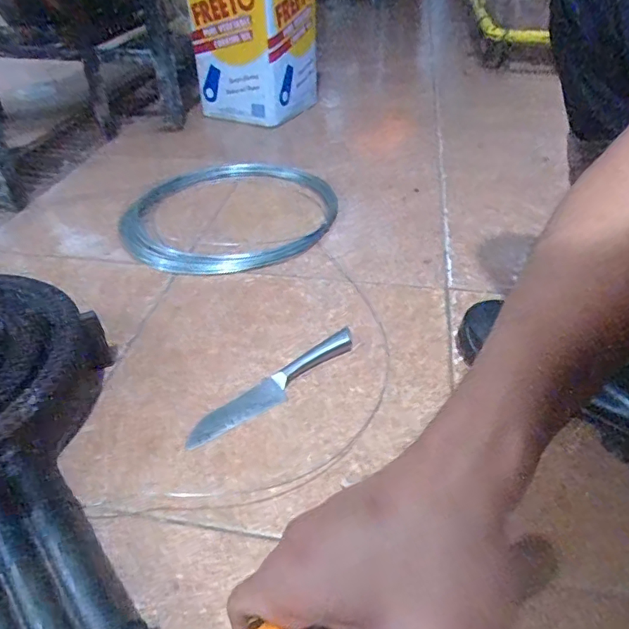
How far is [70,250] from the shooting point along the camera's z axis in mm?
841

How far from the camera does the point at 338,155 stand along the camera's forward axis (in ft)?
3.791

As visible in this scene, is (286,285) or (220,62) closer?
(286,285)

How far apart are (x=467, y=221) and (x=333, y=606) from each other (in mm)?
795

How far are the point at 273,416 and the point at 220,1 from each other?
3.345ft

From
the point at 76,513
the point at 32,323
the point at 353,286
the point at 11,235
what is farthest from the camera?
the point at 11,235

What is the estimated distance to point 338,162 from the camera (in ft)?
3.653

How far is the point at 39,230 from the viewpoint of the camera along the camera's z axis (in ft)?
2.892

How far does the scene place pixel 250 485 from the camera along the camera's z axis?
47.7cm

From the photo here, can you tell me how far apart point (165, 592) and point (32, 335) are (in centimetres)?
32.1

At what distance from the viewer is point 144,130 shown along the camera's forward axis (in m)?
1.241

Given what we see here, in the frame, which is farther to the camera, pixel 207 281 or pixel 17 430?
pixel 207 281

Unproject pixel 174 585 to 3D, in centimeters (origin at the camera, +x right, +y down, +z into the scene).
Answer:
(-11.5, 22.4, 40.2)

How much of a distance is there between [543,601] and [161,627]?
0.302 meters

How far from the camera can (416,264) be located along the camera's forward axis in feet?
2.546

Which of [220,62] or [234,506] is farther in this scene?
[220,62]

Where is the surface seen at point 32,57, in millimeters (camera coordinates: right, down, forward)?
(-704, -641, 1240)

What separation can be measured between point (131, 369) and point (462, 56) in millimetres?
1649

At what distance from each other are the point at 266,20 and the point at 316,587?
4.088 ft

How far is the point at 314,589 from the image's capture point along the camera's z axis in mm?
176

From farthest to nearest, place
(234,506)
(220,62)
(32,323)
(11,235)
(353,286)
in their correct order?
(220,62) > (11,235) > (353,286) > (32,323) > (234,506)

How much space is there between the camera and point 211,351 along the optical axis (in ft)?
2.045

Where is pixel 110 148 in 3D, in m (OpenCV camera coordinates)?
(-0.495, -0.403, 1.205)
